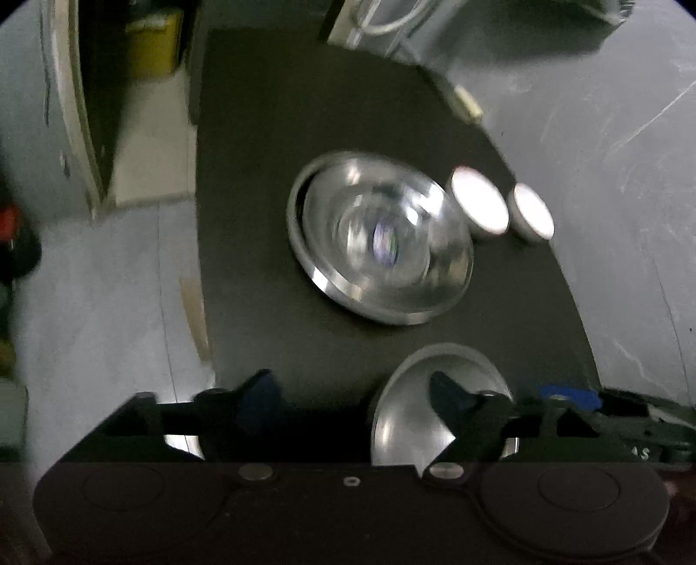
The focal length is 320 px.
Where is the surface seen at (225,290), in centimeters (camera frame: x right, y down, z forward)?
(-9.0, -0.5, 21.8)

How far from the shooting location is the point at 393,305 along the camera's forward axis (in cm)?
23.5

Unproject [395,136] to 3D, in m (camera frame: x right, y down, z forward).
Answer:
(0.055, -0.206, 0.374)

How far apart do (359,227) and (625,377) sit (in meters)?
0.438

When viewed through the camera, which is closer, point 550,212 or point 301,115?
point 301,115

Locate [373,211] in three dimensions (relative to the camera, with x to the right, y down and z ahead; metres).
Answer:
(0.019, -0.079, 0.289)

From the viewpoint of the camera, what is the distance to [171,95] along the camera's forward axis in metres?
1.148

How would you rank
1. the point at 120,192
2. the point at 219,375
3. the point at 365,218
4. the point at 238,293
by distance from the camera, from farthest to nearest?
the point at 120,192
the point at 365,218
the point at 238,293
the point at 219,375

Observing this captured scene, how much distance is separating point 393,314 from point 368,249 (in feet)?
0.233

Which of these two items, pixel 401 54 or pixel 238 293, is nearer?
pixel 238 293

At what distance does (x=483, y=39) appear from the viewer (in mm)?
443

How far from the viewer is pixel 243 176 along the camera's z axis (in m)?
0.261

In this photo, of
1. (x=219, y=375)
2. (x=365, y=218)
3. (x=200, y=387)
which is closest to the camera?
(x=219, y=375)

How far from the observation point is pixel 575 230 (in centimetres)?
39.9

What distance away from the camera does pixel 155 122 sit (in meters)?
1.071

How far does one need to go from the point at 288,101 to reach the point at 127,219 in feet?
3.014

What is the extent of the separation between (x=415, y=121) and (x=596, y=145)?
278 mm

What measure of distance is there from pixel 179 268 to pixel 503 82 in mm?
1008

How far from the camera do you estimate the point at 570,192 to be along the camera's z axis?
394mm

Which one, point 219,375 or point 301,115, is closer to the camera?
point 219,375

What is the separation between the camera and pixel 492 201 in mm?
344

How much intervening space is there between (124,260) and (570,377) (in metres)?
1.166

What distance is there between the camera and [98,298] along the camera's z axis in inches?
30.80
